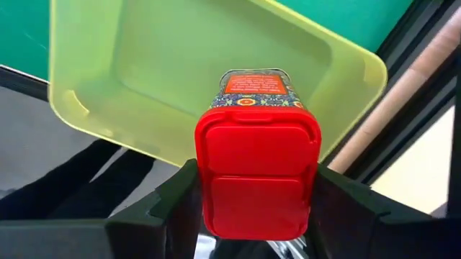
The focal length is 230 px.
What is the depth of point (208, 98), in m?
0.217
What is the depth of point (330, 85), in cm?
19.6
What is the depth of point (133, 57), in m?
0.198
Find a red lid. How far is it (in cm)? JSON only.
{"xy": [257, 179], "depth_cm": 9.0}
